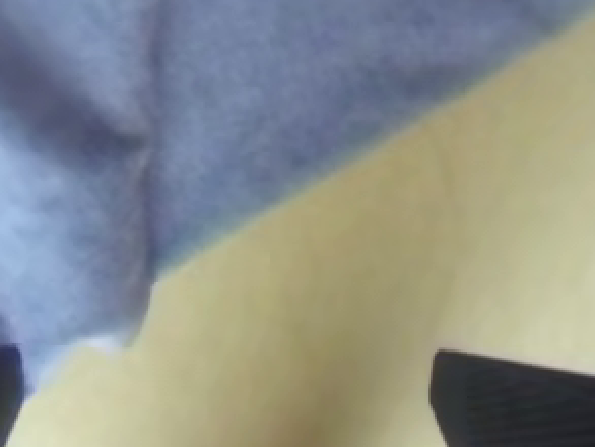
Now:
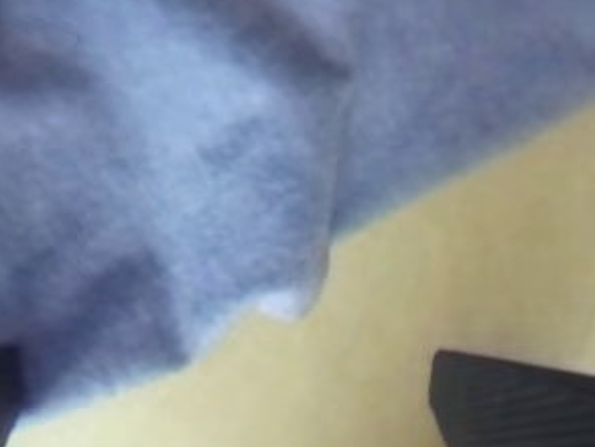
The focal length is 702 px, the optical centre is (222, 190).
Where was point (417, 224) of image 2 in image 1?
[240, 251]
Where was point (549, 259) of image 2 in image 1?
[382, 265]
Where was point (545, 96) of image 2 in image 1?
[363, 121]
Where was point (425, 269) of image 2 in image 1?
[253, 288]
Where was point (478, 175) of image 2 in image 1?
[297, 201]
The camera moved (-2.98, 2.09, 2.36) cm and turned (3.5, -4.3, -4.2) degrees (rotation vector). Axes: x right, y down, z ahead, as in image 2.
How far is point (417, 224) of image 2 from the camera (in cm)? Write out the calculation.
In image 1: (240, 251)
Lens distortion: small
Corrected for the turn = (240, 251) rotated by (-3.5, 4.3, 4.2) degrees = (287, 298)
Disparity in x = 287 - 417 = -130 px
Pixels from centre = 287 - 222 = 65 px
Depth = (focal length * move right - pixels from centre * move ahead) / disparity = (702 * (-2.98) - 65 * 2.36) / (-130) = (-2091.96 - 153.4) / (-130) = -2245.36 / (-130) = 17.3 cm
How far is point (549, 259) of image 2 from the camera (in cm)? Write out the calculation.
In image 1: (382, 265)
Lens distortion: too large to triangulate
Estimated depth ~ 18.4 cm
